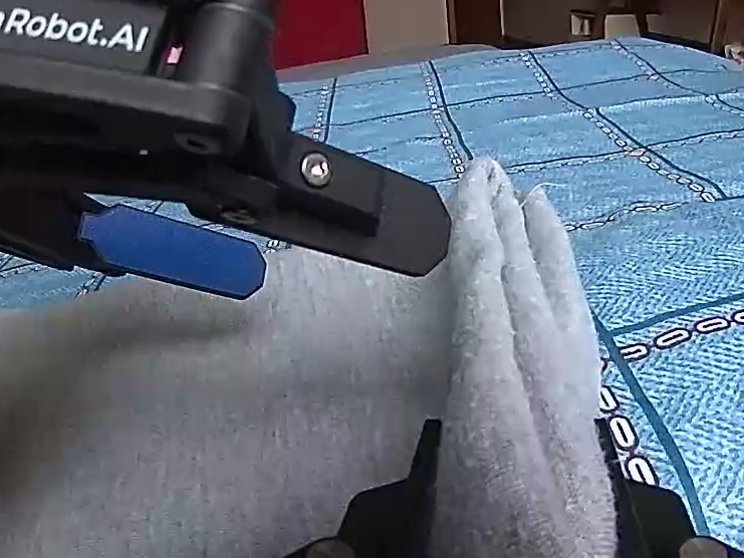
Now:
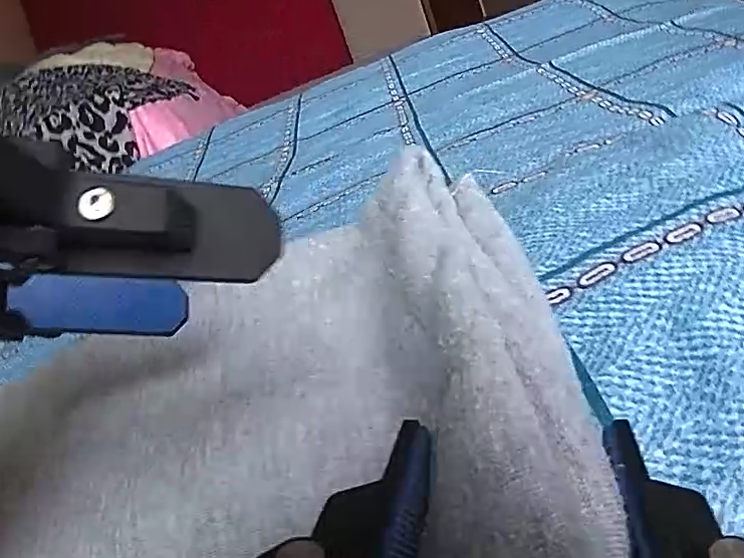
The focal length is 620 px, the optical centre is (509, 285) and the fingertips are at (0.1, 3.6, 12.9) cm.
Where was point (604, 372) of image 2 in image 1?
[681, 428]
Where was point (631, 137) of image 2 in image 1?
[687, 208]
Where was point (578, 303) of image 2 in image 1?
[656, 362]
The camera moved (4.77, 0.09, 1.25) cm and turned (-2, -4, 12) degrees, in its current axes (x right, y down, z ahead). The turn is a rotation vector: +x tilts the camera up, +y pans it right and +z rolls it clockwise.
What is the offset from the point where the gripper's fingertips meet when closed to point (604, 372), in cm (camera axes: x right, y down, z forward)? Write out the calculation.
In image 1: (681, 428)
Lens distortion: small
Without the rotation = (681, 428) rotated by (2, 4, -12) degrees = (751, 365)
Shift in x = 751 - 604 = 147 px
Pixels from centre = 751 - 509 = 242 px
Depth = (focal length * move right - pixels from centre * move ahead) / shift = (620 * 4.77 - 242 * 1.25) / 147 = (2957.4 - 302.5) / 147 = 2654.9 / 147 = 18.1 cm
Right of the camera = (x - centre x) * depth / focal length = (604 - 509) * 18.1 / 620 = 2.8 cm
Down from the camera = (y - centre y) * depth / focal length = (372 - 285) * 18.1 / 620 = 2.5 cm
From the fingertips = (right, down, depth) - fingertips = (2.8, 2.5, 18.1) - (0.1, 3.6, 12.9) = (2.7, -1.1, 5.2) cm
If I closed now, would that point be between the fingertips? no
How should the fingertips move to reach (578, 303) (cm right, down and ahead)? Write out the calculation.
In image 1: (656, 362)
Lens distortion: small
Without the rotation = (656, 362) rotated by (2, 4, -12) degrees = (713, 304)
Shift in x = 713 - 578 = 135 px
Pixels from centre = 713 - 509 = 204 px
Depth = (focal length * move right - pixels from centre * move ahead) / shift = (620 * 4.77 - 204 * 1.25) / 135 = (2957.4 - 255) / 135 = 2702.4 / 135 = 20.0 cm
Right of the camera = (x - centre x) * depth / focal length = (578 - 509) * 20.0 / 620 = 2.2 cm
Down from the camera = (y - centre y) * depth / focal length = (303 - 285) * 20.0 / 620 = 0.6 cm
From the fingertips = (right, down, depth) - fingertips = (2.2, 0.6, 20.0) - (0.1, 3.6, 12.9) = (2.1, -3.0, 7.1) cm
If I closed now, would that point be between the fingertips? no
